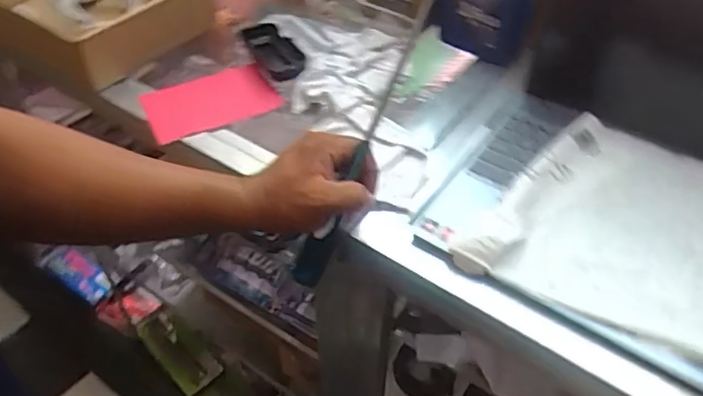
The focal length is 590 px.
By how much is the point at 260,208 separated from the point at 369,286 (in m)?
0.146

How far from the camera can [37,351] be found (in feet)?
4.960

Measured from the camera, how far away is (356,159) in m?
0.507

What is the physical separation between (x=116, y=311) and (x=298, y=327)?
71.6 centimetres

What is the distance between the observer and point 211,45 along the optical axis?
1069mm

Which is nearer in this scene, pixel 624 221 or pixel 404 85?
pixel 624 221

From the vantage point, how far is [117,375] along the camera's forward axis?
147.8 cm

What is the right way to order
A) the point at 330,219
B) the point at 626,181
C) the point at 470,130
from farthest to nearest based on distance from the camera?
the point at 470,130 → the point at 626,181 → the point at 330,219

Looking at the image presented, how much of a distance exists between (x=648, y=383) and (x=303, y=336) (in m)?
0.638

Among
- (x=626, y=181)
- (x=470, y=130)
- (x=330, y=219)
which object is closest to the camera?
(x=330, y=219)

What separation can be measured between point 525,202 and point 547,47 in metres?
0.317

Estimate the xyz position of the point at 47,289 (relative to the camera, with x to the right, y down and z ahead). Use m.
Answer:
(-0.795, 0.240, 1.539)

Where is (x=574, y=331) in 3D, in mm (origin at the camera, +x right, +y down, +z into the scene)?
(183, 109, 480)

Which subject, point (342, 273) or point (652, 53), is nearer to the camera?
point (342, 273)

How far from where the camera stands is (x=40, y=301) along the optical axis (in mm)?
1525

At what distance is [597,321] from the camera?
47.6 centimetres

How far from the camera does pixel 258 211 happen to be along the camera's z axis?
49.8cm

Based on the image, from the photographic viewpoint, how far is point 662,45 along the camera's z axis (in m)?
0.697

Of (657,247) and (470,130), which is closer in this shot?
(657,247)

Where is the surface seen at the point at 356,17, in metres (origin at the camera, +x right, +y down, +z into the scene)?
(0.006, -0.238, 0.775)

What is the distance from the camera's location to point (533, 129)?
617 millimetres

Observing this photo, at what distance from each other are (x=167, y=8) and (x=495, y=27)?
440 millimetres

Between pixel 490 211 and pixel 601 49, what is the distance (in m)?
0.334
